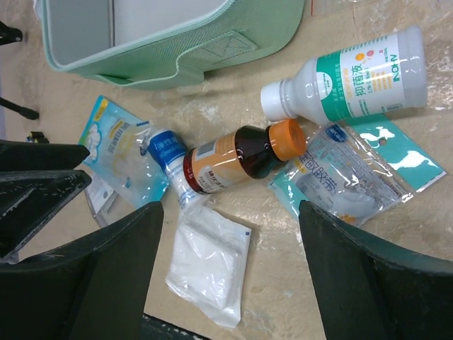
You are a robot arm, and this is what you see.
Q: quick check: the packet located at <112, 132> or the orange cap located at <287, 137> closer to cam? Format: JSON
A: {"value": "orange cap"}
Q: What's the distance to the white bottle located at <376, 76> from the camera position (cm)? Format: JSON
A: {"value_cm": 15.1}
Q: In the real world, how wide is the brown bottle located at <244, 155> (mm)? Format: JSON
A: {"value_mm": 38}
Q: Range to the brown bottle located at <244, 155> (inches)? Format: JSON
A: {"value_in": 8.1}
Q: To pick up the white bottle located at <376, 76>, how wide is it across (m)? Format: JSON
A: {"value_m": 0.040}
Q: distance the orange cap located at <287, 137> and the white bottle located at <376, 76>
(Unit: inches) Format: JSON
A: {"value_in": 2.6}
